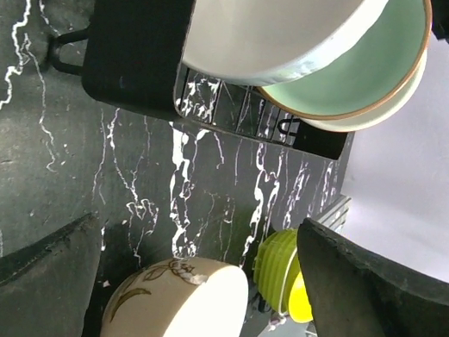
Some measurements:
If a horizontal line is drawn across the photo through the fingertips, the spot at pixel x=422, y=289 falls below it.
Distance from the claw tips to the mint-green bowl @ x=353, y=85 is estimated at 18.1 cm.
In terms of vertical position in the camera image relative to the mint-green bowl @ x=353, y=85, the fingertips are further down.
